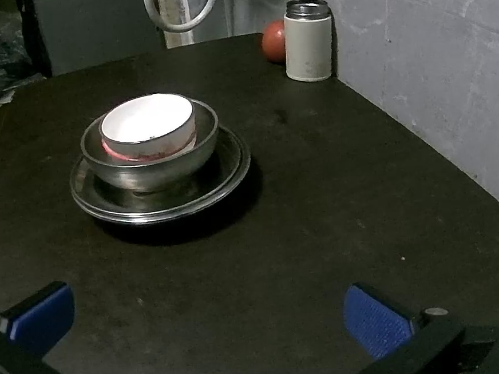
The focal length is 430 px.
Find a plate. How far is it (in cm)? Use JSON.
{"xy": [110, 203], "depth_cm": 35.7}
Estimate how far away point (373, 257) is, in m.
0.309
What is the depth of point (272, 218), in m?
0.362
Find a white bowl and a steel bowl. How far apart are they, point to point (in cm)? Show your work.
White bowl: at (147, 128), depth ≈ 36.7 cm
Steel bowl: at (154, 175), depth ≈ 35.1 cm
Gap across the image ≈ 4.1 cm
Depth gap = 36.7 - 35.1 = 1.6 cm
Straight-line distance = √(gap across the image² + depth gap²) = √(4.1² + 1.6²) = 4.4 cm
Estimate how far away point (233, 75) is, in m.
0.626
